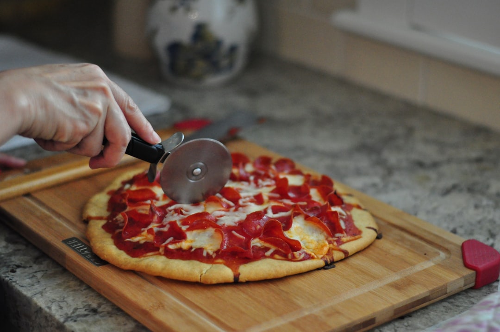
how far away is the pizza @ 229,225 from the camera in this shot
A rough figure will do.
The camera is 0.95 metres from the pizza @ 229,225.

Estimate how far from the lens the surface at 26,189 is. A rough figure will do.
About 1.06 metres from the camera.

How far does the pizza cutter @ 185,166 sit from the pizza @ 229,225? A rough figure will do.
Just about 0.07 metres.

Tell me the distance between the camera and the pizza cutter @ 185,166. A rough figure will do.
About 0.95 metres from the camera.

